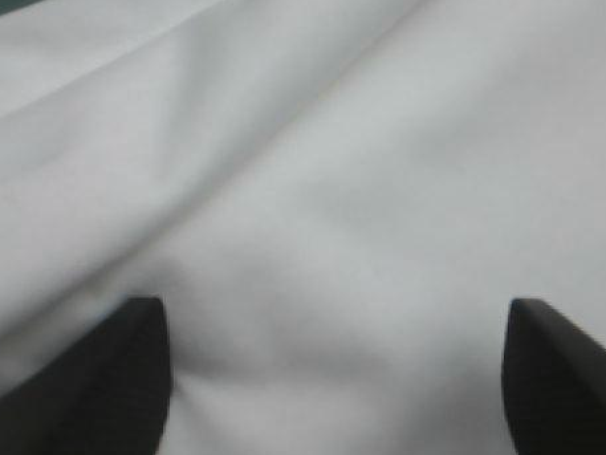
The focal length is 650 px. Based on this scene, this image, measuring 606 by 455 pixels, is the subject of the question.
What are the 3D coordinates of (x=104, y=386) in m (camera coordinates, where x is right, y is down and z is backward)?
(-0.027, 0.022, -0.094)

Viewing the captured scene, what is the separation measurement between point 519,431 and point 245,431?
0.05m

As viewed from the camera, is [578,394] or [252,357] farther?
[252,357]

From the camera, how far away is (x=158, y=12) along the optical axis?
0.460 feet

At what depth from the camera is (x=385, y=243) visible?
0.14 metres

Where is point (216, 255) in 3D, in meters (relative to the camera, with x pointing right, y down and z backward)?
(-0.017, 0.005, -0.130)

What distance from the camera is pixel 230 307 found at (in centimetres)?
12.9

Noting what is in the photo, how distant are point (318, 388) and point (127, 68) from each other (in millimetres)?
75

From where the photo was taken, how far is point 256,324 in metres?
0.13

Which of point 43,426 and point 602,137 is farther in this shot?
point 602,137

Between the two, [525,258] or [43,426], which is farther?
[525,258]

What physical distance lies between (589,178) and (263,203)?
0.08 meters

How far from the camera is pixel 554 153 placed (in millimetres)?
156

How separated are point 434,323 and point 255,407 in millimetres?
41

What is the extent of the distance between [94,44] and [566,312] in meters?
0.12

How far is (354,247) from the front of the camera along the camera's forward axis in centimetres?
13.8

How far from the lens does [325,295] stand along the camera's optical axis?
13.3 cm

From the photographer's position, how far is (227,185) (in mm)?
135

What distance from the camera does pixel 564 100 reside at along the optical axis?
160mm

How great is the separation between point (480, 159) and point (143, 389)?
0.09 meters

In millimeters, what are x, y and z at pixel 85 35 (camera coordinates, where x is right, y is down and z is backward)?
(-45, -40, -136)
